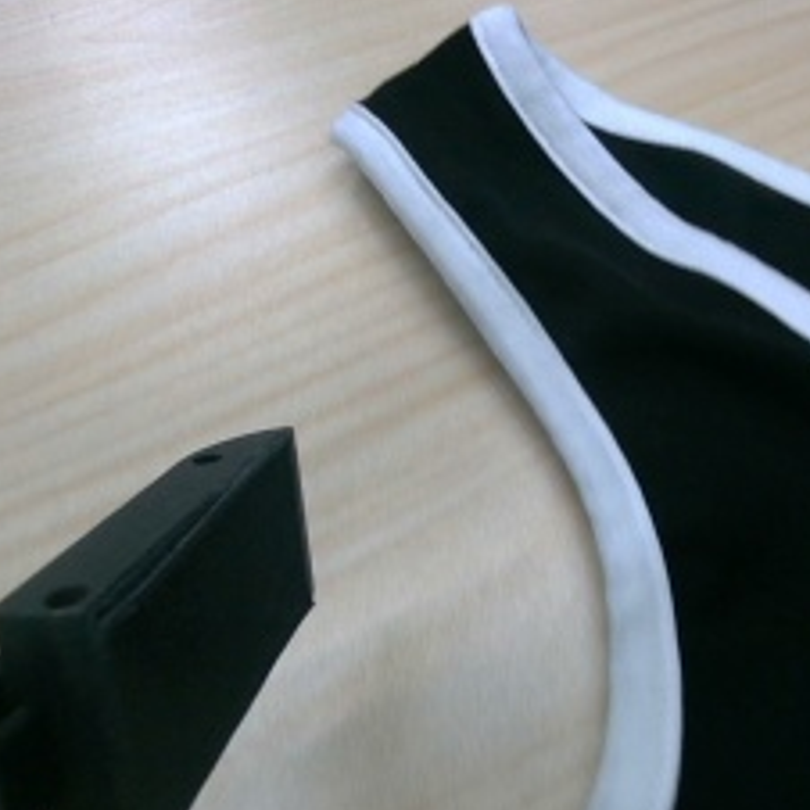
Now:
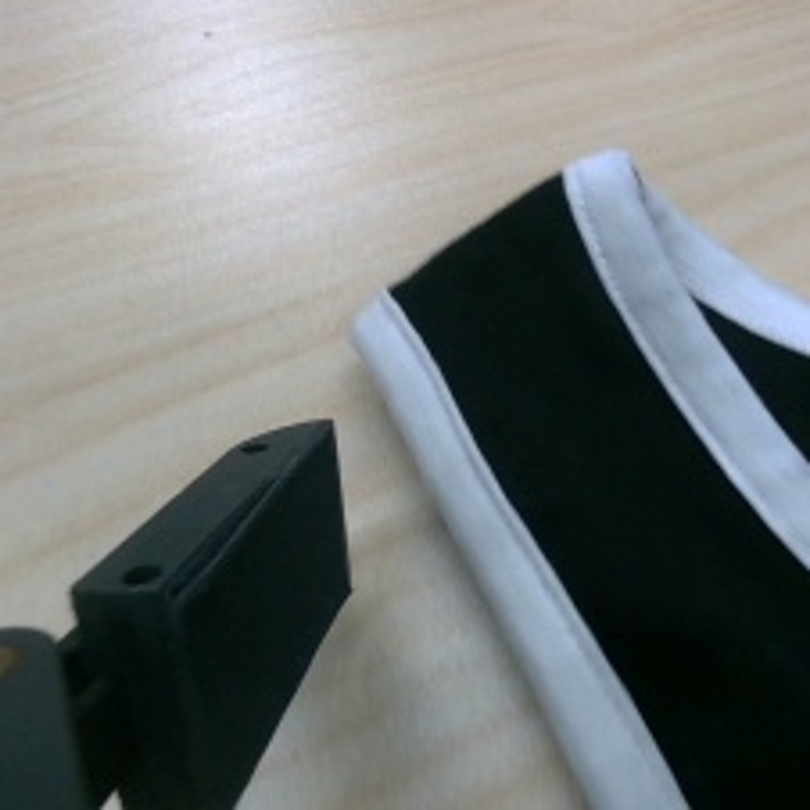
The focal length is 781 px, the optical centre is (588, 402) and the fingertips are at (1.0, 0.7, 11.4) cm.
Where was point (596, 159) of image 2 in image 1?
[491, 14]
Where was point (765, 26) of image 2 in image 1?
out of view
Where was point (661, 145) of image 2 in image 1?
[542, 28]
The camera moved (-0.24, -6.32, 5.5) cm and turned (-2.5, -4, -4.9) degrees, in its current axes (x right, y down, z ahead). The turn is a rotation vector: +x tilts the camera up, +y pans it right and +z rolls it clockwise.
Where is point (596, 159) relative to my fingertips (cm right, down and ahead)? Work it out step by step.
Match in image 1: (491, 14)
Lens distortion: small
Corrected for the turn = (491, 14) rotated by (2.5, 4, 4.9) degrees = (580, -32)
Disparity in y = -32 - 159 = -191 px
Pixels from centre = -32 - 402 = -434 px
Depth = (focal length · move down - pixels from centre · move ahead) / disparity = (781 · (-6.32) - (-434) · 5.5) / (-191) = (-4935.92 - (-2387)) / (-191) = -2548.92 / (-191) = 13.3 cm
Right of the camera = (x - centre x) · depth / focal length = (596 - 588) · 13.3 / 781 = 0.1 cm
Down from the camera = (y - centre y) · depth / focal length = (159 - 402) · 13.3 / 781 = -4.1 cm
From the fingertips = (right, down, depth) - fingertips = (0.1, -4.1, 13.3) - (1.0, 0.7, 11.4) = (-0.9, -4.8, 1.9) cm
Between the fingers? no
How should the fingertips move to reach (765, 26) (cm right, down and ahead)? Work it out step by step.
Match in image 1: out of view, so can't triangulate
Depth ≈ 18.2 cm
Right of the camera = (x - centre x) · depth / focal length = (765 - 588) · 18.2 / 781 = 4.1 cm
Down from the camera = (y - centre y) · depth / focal length = (26 - 402) · 18.2 / 781 = -8.8 cm
From the fingertips = (right, down, depth) - fingertips = (4.1, -8.8, 18.2) - (1.0, 0.7, 11.4) = (3.1, -9.5, 6.8) cm
Between the fingers? no
